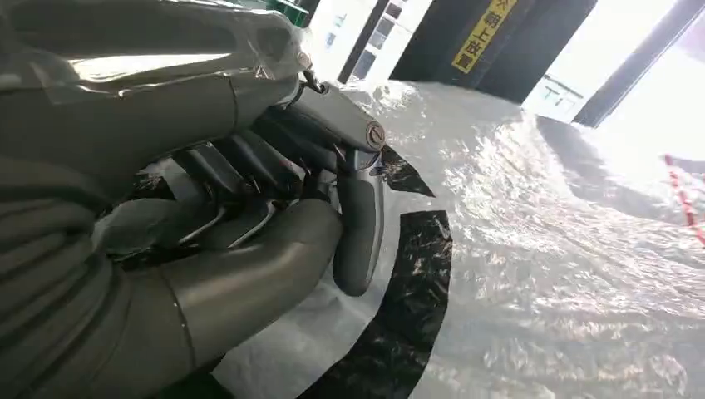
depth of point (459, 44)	15 in.
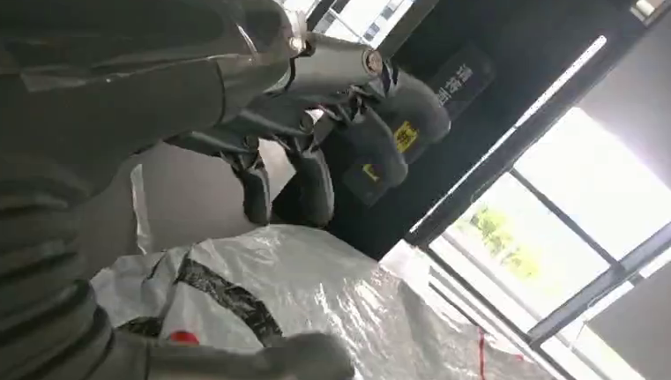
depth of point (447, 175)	16 in.
